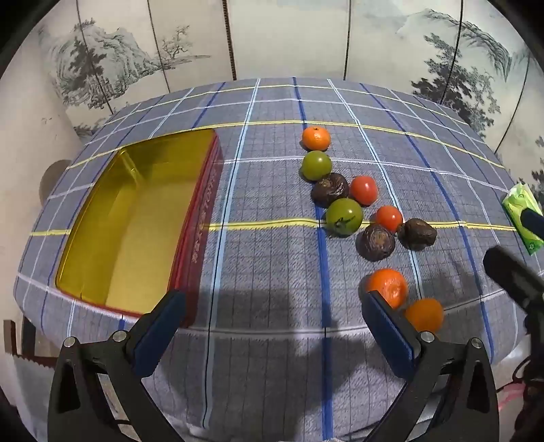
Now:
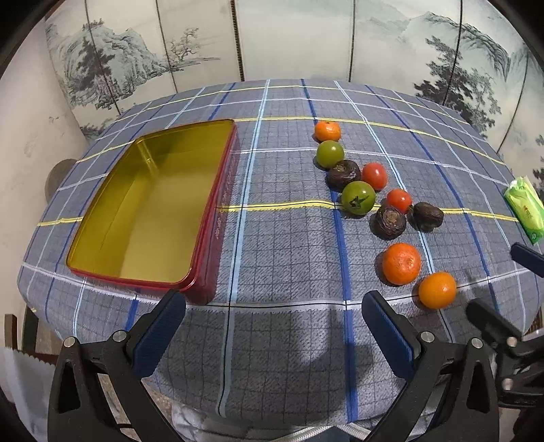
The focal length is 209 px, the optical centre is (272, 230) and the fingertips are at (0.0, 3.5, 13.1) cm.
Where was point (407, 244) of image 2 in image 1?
[395, 268]
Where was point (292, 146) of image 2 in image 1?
[278, 155]
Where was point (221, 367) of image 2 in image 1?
[202, 389]
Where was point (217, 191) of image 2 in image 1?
[195, 208]
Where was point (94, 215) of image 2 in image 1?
[81, 228]
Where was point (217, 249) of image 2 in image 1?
[197, 271]
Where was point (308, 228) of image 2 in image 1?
[289, 251]
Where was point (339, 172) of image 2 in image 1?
[325, 188]
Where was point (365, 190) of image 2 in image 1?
[352, 209]
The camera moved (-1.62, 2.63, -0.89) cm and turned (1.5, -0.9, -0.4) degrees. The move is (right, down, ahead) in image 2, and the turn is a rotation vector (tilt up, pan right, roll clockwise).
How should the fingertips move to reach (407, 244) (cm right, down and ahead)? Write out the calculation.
In image 1: (395, 268)
Lens distortion: too large to triangulate
Depth: about 16.0 cm
Right of the camera: about 12.2 cm
Down from the camera: about 1.3 cm
From the fingertips = (right, down, depth) - fingertips = (12.2, 1.3, 16.0) - (0.0, 3.5, 13.1) = (12.2, -2.2, 2.9) cm
If I closed now, would that point be between the fingertips? no
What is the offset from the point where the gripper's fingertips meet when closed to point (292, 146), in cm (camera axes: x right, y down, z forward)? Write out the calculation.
In image 1: (278, 155)
Lens distortion: too large to triangulate
Depth: about 29.0 cm
Right of the camera: about 3.0 cm
Down from the camera: about -12.4 cm
From the fingertips = (right, down, depth) - fingertips = (3.0, -12.4, 29.0) - (0.0, 3.5, 13.1) = (3.0, -15.9, 15.9) cm
If I closed now, would that point be between the fingertips? no
